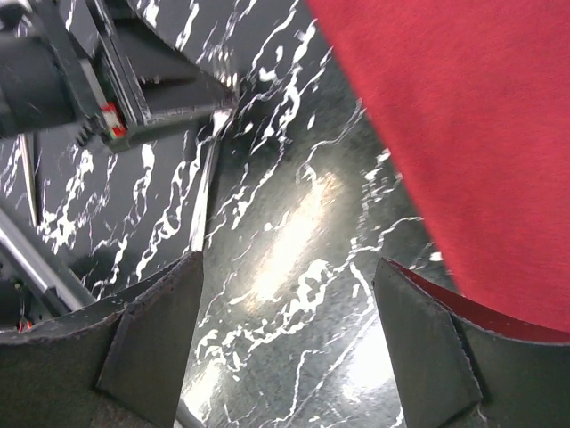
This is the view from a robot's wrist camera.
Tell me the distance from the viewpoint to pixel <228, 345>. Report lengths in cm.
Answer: Roughly 31.9 centimetres from the viewpoint.
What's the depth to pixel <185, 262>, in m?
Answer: Approximately 0.131 metres.
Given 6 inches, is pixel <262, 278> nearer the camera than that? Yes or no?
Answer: no
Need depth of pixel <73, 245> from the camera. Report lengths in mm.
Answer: Its depth is about 408 millimetres.
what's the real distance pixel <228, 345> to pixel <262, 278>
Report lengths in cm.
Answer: ~7.3 centimetres
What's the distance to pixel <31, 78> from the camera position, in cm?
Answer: Roughly 19.6 centimetres.
